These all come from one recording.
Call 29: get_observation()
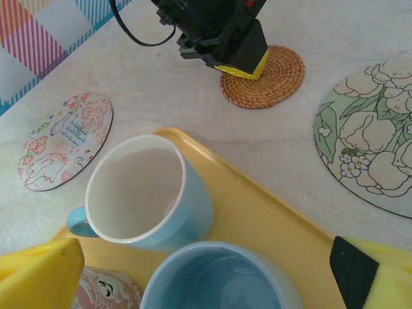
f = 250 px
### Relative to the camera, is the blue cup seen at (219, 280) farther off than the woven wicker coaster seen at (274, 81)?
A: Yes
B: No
B: No

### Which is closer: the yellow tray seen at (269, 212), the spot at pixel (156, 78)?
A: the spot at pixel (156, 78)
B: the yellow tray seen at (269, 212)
B: the yellow tray seen at (269, 212)

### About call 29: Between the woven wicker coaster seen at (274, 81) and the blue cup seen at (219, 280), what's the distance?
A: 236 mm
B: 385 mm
A: 236 mm

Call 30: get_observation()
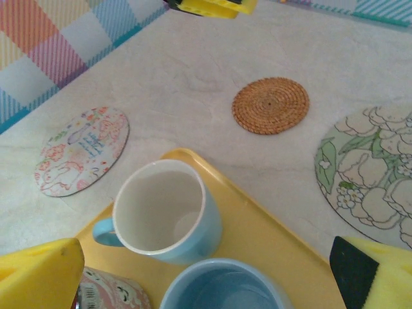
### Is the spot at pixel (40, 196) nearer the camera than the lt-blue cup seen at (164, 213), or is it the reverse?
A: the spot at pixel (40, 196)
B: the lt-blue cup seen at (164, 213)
B: the lt-blue cup seen at (164, 213)

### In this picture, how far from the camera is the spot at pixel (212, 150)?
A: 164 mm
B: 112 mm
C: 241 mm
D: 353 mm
D: 353 mm

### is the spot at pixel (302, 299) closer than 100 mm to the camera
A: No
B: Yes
A: No

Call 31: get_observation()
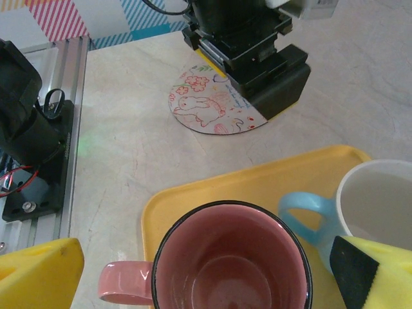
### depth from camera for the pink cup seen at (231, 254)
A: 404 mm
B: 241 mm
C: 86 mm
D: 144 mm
B: 241 mm

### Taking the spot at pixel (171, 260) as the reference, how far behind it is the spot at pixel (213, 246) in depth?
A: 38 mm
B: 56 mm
B: 56 mm

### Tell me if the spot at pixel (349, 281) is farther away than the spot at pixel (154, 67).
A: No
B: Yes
A: No

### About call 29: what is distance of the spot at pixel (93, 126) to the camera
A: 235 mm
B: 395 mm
B: 395 mm

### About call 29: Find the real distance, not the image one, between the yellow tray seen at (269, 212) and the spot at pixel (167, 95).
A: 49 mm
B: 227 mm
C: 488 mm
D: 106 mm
B: 227 mm

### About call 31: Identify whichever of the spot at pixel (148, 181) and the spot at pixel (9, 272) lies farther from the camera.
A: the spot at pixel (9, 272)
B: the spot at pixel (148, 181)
B: the spot at pixel (148, 181)

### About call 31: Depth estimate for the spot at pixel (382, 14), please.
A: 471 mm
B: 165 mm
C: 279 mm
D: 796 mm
A: 471 mm

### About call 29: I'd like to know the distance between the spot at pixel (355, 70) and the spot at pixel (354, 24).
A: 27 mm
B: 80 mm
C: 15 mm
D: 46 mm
B: 80 mm

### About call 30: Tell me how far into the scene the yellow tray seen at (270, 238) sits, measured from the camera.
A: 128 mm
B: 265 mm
B: 265 mm

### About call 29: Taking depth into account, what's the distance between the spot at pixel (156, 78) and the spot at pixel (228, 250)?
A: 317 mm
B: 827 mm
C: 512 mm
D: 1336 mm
A: 317 mm

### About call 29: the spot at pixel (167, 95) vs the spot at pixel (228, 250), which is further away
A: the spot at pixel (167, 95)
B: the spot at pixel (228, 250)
A: the spot at pixel (167, 95)

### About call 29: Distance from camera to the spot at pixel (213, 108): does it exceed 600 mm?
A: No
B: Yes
A: No

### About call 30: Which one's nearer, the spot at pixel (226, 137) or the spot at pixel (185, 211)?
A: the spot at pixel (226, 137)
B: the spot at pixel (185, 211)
B: the spot at pixel (185, 211)

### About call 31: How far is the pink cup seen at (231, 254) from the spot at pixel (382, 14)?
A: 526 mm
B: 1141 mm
A: 526 mm

